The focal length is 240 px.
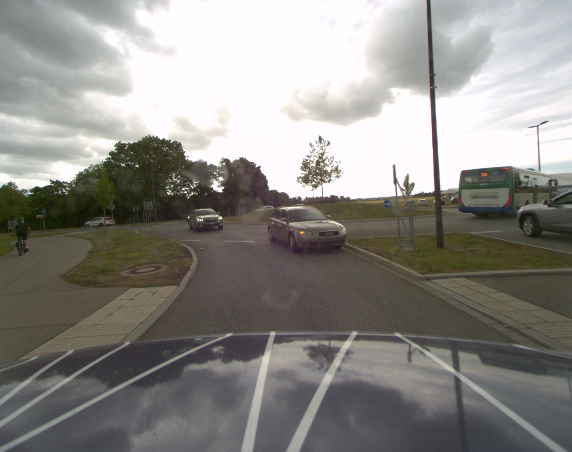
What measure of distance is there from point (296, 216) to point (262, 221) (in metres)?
9.92

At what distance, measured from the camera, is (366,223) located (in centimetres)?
1569

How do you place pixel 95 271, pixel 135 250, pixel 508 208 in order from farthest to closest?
pixel 508 208, pixel 135 250, pixel 95 271

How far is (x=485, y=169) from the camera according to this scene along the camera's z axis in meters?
14.2

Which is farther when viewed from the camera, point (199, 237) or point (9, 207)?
point (9, 207)

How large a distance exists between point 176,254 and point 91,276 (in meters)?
2.94

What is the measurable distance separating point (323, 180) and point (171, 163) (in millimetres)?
34271

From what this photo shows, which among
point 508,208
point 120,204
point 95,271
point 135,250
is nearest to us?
point 95,271

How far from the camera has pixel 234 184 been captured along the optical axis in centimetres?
5097

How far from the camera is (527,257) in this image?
240 inches

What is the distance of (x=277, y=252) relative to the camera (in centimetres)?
857

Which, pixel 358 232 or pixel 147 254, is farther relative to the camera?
pixel 358 232

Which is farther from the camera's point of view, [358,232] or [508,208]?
[508,208]

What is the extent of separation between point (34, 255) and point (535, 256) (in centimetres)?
1780

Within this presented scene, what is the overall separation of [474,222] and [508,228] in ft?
8.09

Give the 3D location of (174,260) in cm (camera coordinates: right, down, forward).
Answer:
(-352, 108, 751)

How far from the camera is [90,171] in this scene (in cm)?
5722

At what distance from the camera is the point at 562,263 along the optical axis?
559 centimetres

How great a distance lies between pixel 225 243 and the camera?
1112 centimetres

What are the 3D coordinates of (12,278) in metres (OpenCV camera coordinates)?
(-7.60, 1.45, 6.40)

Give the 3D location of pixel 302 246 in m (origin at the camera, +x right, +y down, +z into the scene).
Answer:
(0.47, 0.61, 7.38)

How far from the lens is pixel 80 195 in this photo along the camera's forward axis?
163 ft

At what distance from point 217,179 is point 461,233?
53463 mm
